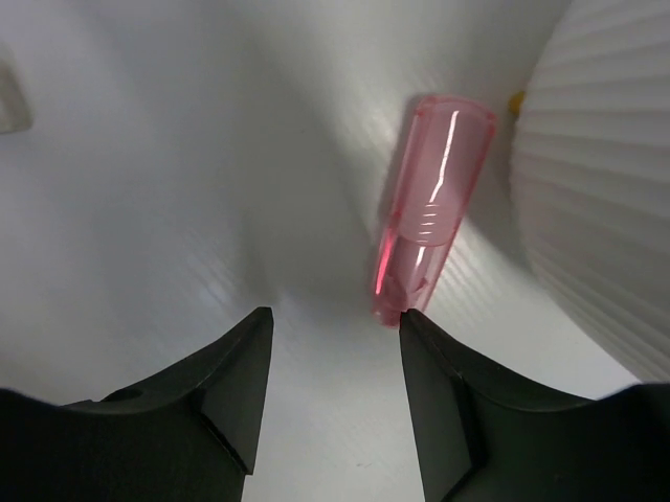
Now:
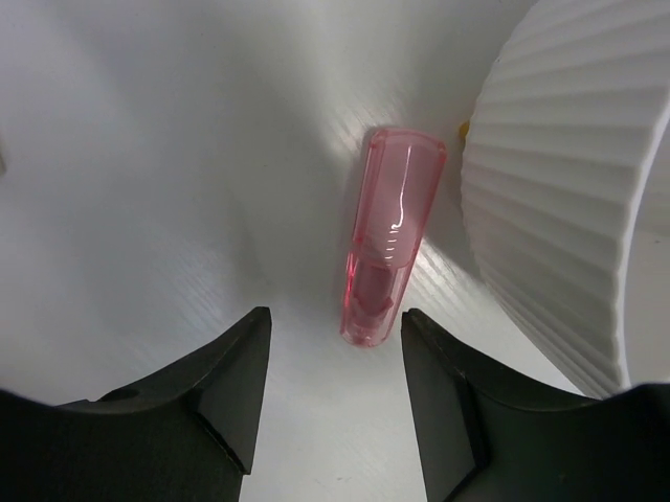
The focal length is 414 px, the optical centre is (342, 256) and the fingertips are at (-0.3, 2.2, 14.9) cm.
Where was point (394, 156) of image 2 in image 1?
[440, 124]
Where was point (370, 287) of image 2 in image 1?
[406, 264]
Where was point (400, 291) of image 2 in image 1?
[437, 271]
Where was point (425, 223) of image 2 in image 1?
[469, 197]
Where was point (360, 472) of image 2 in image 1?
[380, 459]
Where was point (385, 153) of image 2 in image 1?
[432, 121]
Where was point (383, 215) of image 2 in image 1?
[424, 188]
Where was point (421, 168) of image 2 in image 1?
[468, 138]
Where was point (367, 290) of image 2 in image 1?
[404, 267]
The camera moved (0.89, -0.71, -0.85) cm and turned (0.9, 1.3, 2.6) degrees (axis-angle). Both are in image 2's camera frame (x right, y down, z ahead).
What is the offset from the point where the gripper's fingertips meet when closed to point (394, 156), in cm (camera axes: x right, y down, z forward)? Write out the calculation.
Same point in image 1: (440, 124)
Lens distortion: small
Corrected for the turn = (440, 124) rotated by (-0.9, -1.3, -2.6) degrees = (424, 128)
Shift in x = 424 - 394 = 30 px
Pixels from centre = 424 - 342 = 82 px
Depth = (focal length · move right - pixels from centre · move ahead) / shift = (414 · 0.89 - 82 · (-0.85)) / 30 = (368.46 - (-69.7)) / 30 = 438.16 / 30 = 14.6 cm
Right of the camera = (x - centre x) · depth / focal length = (394 - 342) · 14.6 / 414 = 1.8 cm
Down from the camera = (y - centre y) · depth / focal length = (156 - 256) · 14.6 / 414 = -3.5 cm
From the fingertips = (right, down, depth) - fingertips = (1.8, -3.5, 14.6) - (-0.3, 2.2, 14.9) = (2.1, -5.7, -0.3) cm
Would closing now pinch that exact spot? no
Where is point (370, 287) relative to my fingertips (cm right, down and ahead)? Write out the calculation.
Same point in image 1: (406, 264)
Lens distortion: small
Corrected for the turn = (406, 264) rotated by (-0.9, -1.3, -2.6) degrees = (397, 268)
Shift in x = 397 - 370 = 27 px
Pixels from centre = 397 - 342 = 55 px
Depth = (focal length · move right - pixels from centre · move ahead) / shift = (414 · 0.89 - 55 · (-0.85)) / 27 = (368.46 - (-46.75)) / 27 = 415.21 / 27 = 15.4 cm
Right of the camera = (x - centre x) · depth / focal length = (370 - 342) · 15.4 / 414 = 1.0 cm
Down from the camera = (y - centre y) · depth / focal length = (287 - 256) · 15.4 / 414 = 1.2 cm
From the fingertips = (right, down, depth) - fingertips = (1.0, 1.2, 15.4) - (-0.3, 2.2, 14.9) = (1.3, -1.0, 0.5) cm
Would closing now pinch that exact spot? maybe
